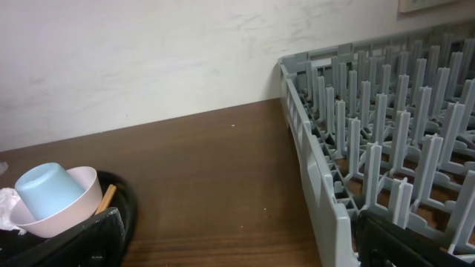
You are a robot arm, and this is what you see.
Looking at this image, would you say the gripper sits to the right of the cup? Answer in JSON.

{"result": true}

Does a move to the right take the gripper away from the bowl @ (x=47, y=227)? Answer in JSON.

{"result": true}

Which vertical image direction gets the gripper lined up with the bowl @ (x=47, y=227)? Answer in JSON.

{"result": "down"}

